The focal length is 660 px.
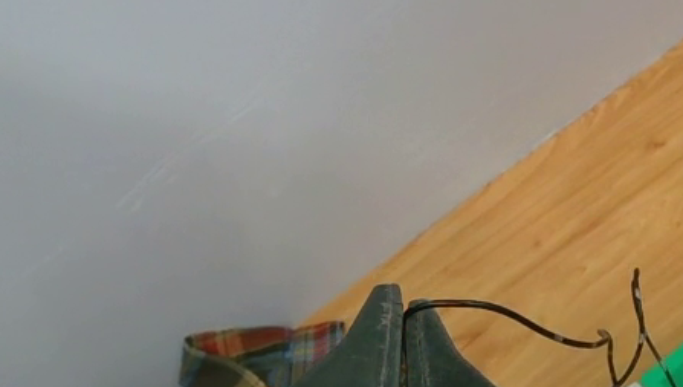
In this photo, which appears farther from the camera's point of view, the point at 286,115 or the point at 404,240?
the point at 404,240

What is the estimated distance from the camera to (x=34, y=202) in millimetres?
505

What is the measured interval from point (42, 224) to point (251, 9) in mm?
224

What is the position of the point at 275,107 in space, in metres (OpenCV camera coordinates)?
(-0.050, -0.067, 0.536)

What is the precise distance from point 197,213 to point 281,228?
0.079m

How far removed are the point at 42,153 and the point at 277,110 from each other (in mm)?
171

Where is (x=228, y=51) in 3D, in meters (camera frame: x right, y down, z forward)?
(-0.081, -0.103, 0.498)

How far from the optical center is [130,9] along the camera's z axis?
45.7cm

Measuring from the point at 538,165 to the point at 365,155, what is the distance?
0.187m

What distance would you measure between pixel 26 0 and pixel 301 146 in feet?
0.733

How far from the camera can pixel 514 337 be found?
55.3cm

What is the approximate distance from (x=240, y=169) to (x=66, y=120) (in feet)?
0.442

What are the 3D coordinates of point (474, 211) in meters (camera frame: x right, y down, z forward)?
(0.136, 0.019, 0.659)

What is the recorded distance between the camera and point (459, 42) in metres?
0.567

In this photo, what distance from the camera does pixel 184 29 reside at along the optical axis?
477 millimetres

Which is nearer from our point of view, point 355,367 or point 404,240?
point 355,367

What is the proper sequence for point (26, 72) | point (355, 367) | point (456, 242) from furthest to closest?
1. point (456, 242)
2. point (26, 72)
3. point (355, 367)

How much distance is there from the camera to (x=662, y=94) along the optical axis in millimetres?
634

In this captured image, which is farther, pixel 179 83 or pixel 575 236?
pixel 575 236

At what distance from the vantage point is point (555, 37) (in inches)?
23.71

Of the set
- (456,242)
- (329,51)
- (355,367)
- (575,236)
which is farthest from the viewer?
(456,242)

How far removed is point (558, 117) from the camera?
65.9cm

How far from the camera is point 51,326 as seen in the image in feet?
1.868
